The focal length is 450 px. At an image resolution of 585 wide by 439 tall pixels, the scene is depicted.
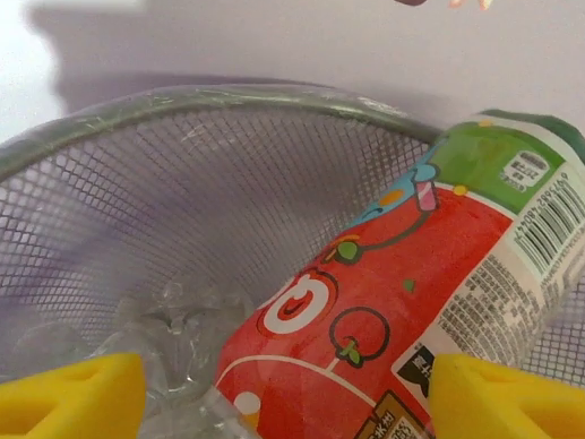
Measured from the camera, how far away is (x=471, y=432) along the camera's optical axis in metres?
0.07

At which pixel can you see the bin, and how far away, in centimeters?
[89, 141], 12.2 centimeters

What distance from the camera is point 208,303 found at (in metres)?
0.20

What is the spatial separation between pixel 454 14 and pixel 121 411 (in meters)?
0.17

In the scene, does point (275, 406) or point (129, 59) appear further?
point (129, 59)

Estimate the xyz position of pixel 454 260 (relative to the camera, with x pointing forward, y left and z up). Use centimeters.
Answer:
(11.1, -4.0, -1.0)

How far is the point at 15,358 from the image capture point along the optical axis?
13.4cm

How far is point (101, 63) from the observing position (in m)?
0.15

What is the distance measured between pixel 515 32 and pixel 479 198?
0.10m

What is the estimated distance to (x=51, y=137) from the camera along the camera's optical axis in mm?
113

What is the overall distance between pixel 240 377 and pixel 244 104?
90mm

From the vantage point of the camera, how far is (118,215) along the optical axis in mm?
151

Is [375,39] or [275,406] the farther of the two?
[375,39]

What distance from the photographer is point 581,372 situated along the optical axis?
18.2 centimetres

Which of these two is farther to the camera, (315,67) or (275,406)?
(315,67)

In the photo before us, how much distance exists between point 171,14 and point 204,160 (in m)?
0.05

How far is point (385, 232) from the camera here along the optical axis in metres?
0.12

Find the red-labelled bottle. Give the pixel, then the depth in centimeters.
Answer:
(416, 300), 10.6 centimeters

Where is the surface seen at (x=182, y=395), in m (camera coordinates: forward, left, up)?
(0.175, 0.043, -0.069)
